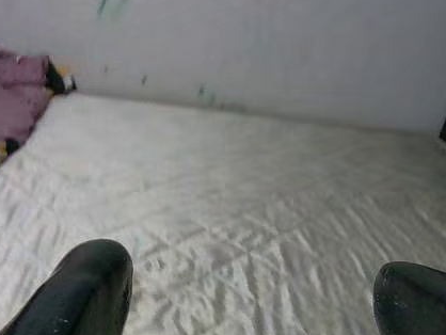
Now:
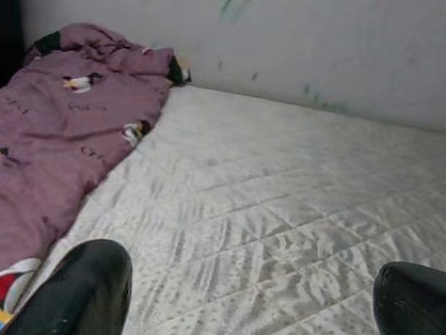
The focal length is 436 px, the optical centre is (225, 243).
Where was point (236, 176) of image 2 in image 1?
[112, 193]
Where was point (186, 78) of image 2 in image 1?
[69, 86]
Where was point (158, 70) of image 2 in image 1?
[33, 80]
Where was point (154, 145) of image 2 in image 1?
[21, 165]
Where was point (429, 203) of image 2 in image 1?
[322, 202]
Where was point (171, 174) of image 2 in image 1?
[34, 197]
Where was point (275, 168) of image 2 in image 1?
[159, 179]
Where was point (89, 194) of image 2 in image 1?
out of view
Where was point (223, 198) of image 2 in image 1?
[92, 220]
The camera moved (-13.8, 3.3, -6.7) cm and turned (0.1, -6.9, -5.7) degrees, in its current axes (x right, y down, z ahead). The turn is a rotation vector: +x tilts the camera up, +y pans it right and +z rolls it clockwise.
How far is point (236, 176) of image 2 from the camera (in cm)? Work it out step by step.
Match in image 1: (112, 193)
Lens distortion: small
With the camera's turn undone = (112, 193) rotated by (-0.1, 6.9, 5.7) degrees = (172, 187)
Parallax in x = 172 - 236 = -64 px
Pixels from centre = 172 - 225 = -53 px
Depth = (focal length * move right - pixels from centre * move ahead) / parallax = (436 * (-13.8) - (-53) * (-6.7)) / (-64) = (-6016.8 - 355.1) / (-64) = -6371.9 / (-64) = 99.6 cm
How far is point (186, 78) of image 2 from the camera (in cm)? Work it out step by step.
Match in image 1: (69, 86)
Lens distortion: small
With the camera's turn undone = (69, 86) rotated by (-0.1, 6.9, 5.7) degrees = (142, 80)
Parallax in x = 142 - 186 = -44 px
Pixels from centre = 142 - 225 = -83 px
Depth = (focal length * move right - pixels from centre * move ahead) / parallax = (436 * (-13.8) - (-83) * (-6.7)) / (-44) = (-6016.8 - 556.1) / (-44) = -6572.9 / (-44) = 149.4 cm
